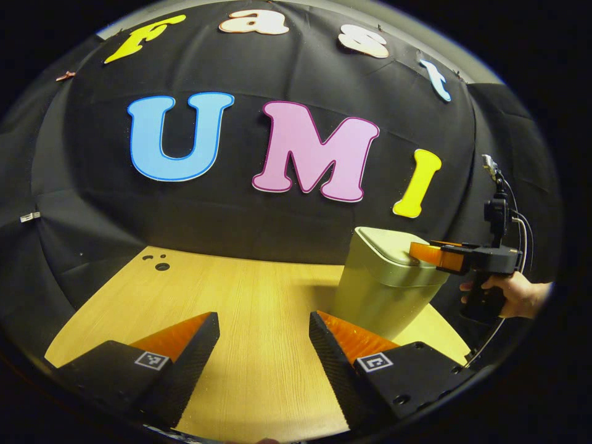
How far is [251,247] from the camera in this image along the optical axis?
66.9 cm

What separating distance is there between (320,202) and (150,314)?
0.60 meters

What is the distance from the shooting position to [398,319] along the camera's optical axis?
335mm

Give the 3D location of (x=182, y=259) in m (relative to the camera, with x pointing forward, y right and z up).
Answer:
(0.614, -0.406, -0.156)

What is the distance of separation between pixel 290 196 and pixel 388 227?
0.40 m

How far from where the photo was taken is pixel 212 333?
0.371ft

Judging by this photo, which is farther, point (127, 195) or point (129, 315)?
point (127, 195)

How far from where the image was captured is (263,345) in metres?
0.35

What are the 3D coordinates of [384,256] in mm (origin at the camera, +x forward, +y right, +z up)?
(316, 156, -65)

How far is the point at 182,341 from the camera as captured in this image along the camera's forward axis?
0.265 feet

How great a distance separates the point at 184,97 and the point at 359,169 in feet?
1.88

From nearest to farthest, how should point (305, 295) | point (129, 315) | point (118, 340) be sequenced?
point (118, 340)
point (129, 315)
point (305, 295)

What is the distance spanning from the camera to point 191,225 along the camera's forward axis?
596 millimetres

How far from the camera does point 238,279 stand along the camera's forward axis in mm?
580

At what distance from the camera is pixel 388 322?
334 mm

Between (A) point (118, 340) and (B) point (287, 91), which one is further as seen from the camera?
(B) point (287, 91)

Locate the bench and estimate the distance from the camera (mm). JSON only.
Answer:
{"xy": [249, 309], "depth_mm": 462}

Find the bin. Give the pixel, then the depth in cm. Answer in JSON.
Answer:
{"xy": [384, 295], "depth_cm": 30.6}

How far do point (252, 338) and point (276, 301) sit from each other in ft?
0.52
